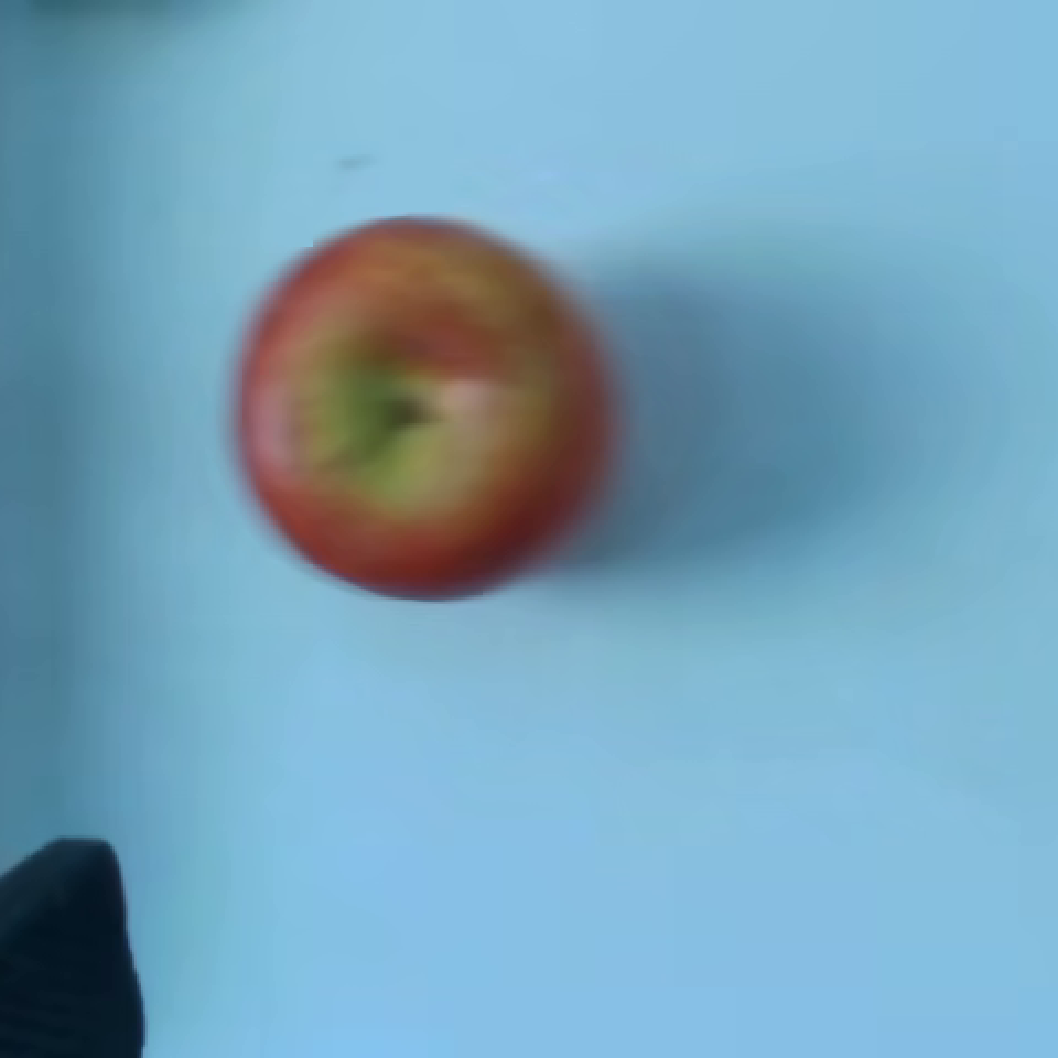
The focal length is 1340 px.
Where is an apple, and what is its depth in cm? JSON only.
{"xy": [426, 417], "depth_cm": 27.1}
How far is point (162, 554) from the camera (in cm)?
34.8
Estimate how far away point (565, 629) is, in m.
0.34
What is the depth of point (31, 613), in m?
0.35
